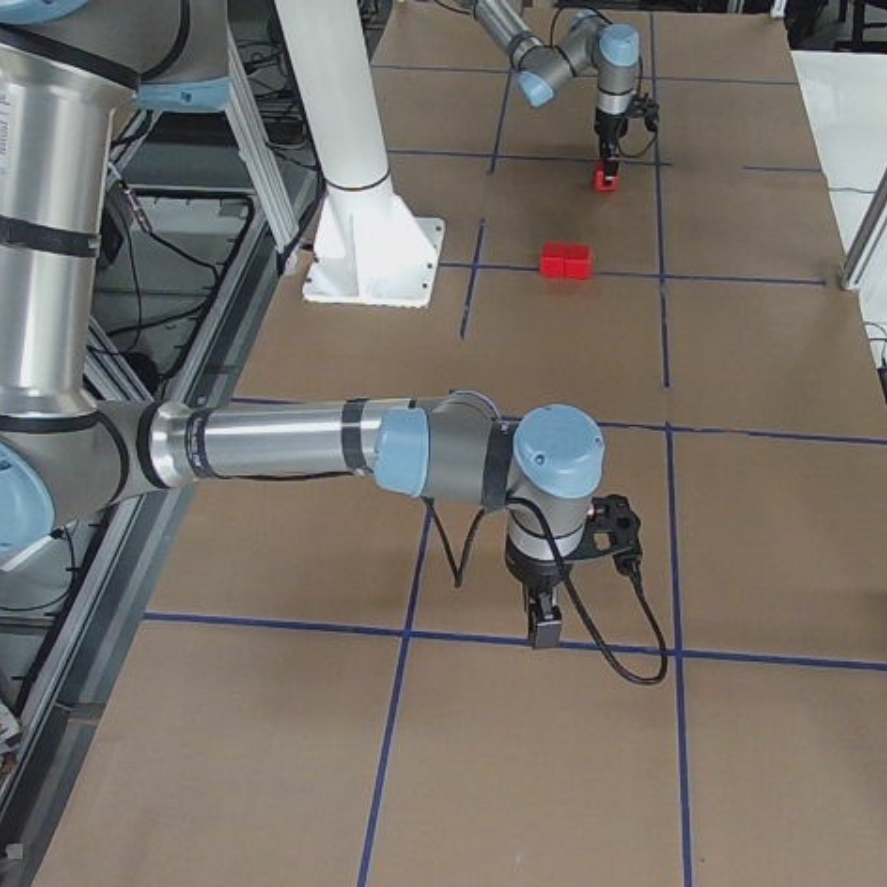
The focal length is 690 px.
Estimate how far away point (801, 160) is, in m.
1.71
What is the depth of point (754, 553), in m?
1.10
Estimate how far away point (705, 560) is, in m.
1.09
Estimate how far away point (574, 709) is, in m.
0.96
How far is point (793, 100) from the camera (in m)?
1.87
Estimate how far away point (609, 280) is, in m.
1.46
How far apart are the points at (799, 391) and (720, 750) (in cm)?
66.6
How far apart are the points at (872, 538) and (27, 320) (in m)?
1.13
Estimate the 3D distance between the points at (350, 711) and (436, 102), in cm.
156.4
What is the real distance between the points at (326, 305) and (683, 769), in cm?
106.5
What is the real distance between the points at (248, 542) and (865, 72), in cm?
224.1
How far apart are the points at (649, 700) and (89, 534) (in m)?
1.69
